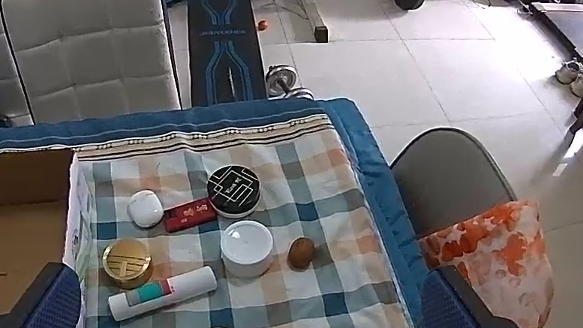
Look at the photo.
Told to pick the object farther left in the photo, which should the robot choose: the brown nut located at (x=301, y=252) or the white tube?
the white tube
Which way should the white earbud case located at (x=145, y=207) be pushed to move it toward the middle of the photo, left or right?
right
